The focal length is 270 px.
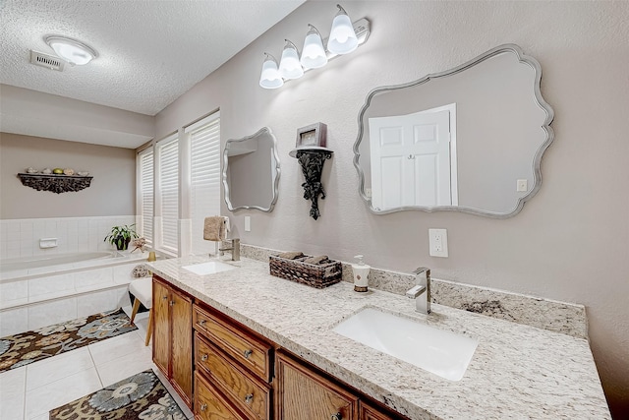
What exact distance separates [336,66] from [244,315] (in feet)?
4.52

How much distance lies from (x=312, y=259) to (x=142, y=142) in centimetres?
381

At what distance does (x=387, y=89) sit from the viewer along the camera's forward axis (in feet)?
4.26

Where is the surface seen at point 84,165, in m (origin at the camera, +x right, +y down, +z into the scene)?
(-3.48, -0.67, 4.06)

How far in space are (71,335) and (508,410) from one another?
348cm

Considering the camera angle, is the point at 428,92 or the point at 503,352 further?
the point at 428,92

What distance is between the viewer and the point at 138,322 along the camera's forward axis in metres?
2.89

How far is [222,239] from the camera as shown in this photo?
2.26 m

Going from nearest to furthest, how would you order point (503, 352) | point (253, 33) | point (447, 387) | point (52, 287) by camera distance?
point (447, 387), point (503, 352), point (253, 33), point (52, 287)

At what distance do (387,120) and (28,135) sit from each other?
188 inches

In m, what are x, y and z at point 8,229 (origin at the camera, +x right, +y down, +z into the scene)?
(-3.99, 0.26, 3.50)

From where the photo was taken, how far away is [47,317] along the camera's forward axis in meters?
2.75

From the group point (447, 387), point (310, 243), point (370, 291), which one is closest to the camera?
point (447, 387)

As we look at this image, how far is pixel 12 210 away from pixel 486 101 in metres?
5.29

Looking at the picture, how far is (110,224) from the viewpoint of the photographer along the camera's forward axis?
4324 mm

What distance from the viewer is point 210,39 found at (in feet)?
6.75

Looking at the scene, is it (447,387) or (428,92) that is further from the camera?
(428,92)

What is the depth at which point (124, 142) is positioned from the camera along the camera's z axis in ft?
13.1

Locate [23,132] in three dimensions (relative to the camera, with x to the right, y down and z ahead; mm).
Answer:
(-3719, -991, 3430)

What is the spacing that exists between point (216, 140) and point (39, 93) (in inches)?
81.3

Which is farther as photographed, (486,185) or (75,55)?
(75,55)

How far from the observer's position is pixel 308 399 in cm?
83

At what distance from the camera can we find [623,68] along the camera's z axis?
0.80m
